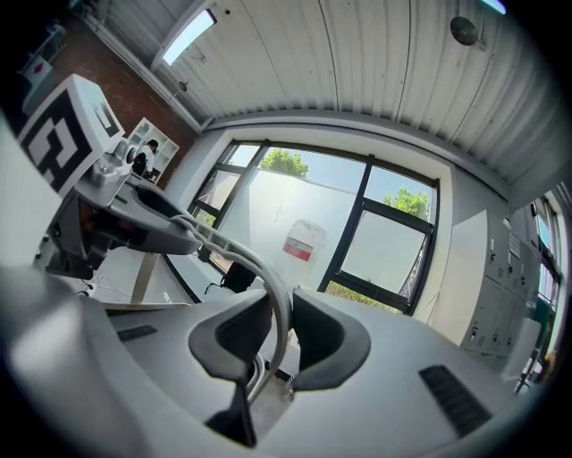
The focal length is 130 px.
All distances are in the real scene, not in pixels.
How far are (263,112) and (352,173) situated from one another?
174.5 centimetres

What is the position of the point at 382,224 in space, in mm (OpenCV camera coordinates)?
(1040, -9, 1242)

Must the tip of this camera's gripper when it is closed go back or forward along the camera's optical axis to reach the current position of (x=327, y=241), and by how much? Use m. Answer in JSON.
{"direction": "forward", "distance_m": 1.295}

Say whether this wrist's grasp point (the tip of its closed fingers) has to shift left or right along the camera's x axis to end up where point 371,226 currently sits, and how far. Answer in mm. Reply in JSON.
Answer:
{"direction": "right", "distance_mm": 927}

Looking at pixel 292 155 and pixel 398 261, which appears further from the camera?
pixel 292 155

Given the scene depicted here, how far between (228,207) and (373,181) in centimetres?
202.1

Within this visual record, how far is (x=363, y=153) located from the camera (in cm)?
147.4

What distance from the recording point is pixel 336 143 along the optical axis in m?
1.55

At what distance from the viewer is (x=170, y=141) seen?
6.688 ft

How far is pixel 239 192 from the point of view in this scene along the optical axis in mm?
2030

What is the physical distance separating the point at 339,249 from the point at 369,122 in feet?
4.80

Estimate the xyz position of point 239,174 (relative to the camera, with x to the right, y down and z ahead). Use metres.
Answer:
(-0.743, -0.850, 2.151)

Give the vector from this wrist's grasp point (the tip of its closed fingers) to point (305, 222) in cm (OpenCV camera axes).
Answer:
(15.0, -7.1, 78.0)

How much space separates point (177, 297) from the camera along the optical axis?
1.19m

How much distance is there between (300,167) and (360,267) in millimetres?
1465

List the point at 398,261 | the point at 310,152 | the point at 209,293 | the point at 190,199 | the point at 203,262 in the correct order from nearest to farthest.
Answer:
the point at 398,261 < the point at 209,293 < the point at 203,262 < the point at 310,152 < the point at 190,199

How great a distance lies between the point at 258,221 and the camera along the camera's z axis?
1.77 m

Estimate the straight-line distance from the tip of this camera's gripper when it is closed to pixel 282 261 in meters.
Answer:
0.76

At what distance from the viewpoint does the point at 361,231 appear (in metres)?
1.29

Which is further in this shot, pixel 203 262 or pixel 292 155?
pixel 292 155

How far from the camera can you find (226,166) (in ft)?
7.59

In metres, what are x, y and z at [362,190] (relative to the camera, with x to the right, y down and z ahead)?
(0.880, -0.391, 1.360)

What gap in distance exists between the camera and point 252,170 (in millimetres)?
2076

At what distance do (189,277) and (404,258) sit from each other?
8.098 feet

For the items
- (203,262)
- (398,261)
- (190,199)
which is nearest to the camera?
(398,261)

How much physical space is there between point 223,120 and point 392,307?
156.33 inches

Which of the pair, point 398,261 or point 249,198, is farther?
point 249,198
